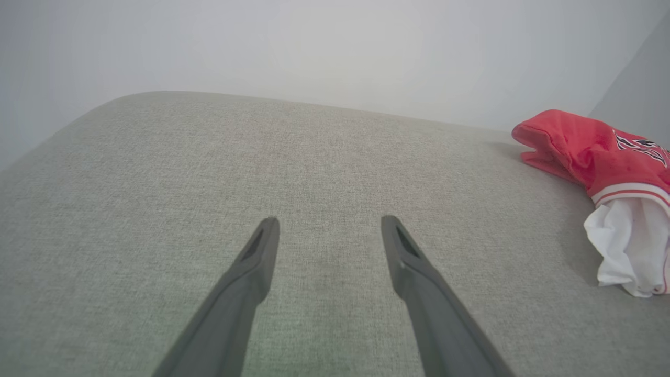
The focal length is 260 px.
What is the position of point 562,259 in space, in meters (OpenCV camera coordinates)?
(0.183, 0.062, 0.198)

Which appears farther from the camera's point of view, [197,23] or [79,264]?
[197,23]

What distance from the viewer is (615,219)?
19.1cm

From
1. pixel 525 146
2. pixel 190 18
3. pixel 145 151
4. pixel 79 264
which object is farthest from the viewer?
pixel 190 18

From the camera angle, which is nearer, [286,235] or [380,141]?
[286,235]

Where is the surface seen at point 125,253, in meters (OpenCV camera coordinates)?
(-0.135, 0.047, 0.165)

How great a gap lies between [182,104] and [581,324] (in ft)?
1.477

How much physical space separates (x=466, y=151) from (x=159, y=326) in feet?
1.058

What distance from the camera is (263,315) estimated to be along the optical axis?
0.147 meters

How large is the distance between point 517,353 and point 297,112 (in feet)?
1.040

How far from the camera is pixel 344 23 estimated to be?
0.465m

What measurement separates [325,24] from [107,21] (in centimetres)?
39.6

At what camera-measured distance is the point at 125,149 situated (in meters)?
0.250

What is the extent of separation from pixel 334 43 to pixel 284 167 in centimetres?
34.8

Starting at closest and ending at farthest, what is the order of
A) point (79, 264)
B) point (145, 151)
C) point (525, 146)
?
point (79, 264), point (145, 151), point (525, 146)

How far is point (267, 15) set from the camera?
449 mm

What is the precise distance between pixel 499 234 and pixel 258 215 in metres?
0.193

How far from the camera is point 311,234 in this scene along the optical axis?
190mm

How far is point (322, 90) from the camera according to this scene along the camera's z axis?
0.543 metres

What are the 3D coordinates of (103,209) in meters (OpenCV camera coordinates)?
(-0.174, 0.021, 0.190)

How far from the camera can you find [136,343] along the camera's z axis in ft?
0.430

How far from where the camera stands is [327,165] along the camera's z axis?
0.828 ft

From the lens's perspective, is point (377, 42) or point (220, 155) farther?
point (377, 42)
